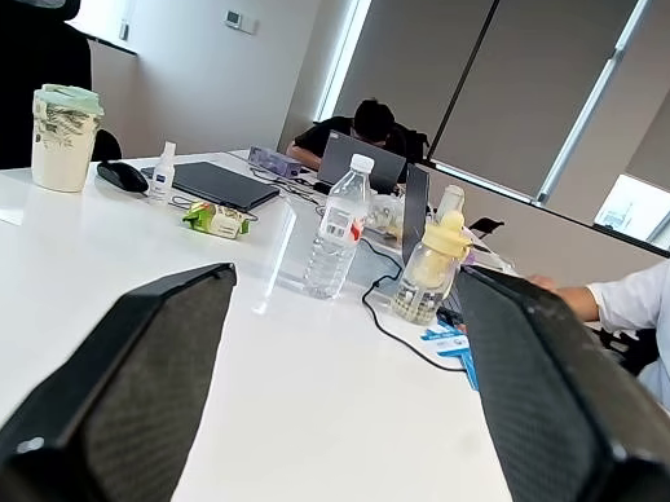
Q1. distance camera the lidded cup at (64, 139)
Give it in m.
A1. 0.613 metres.

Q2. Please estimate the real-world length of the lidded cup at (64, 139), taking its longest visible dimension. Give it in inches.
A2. 6.8 inches.

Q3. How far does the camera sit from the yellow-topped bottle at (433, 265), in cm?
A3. 66.7 centimetres.

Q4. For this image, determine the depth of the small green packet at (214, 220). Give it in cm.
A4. 71.4 centimetres.

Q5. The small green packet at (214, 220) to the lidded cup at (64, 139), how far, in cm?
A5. 25.1 centimetres.

